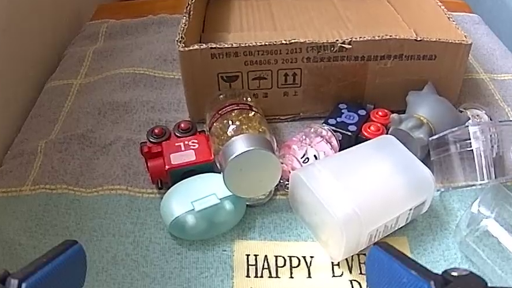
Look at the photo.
Let me know whether the white plastic bottle exceeds 3.3 centimeters in width. True or false?
True
How much distance separates the camera from the gold-filled jar, in cm? Just the number.
28.2
Please report the distance between the lens and the white plastic bottle. [cm] Just the number.
25.6
Range to the grey toy, in cm? Just the number.
31.6
